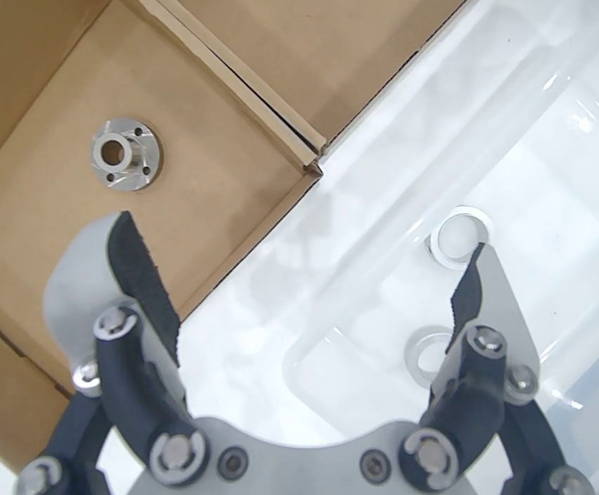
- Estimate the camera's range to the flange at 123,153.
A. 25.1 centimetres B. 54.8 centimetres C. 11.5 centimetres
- A.
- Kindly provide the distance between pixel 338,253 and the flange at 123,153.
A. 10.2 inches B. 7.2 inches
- B.
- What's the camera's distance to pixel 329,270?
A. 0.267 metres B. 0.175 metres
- A.
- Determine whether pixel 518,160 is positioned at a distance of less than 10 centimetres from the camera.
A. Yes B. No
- B.
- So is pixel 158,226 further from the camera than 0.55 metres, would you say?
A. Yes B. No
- B.
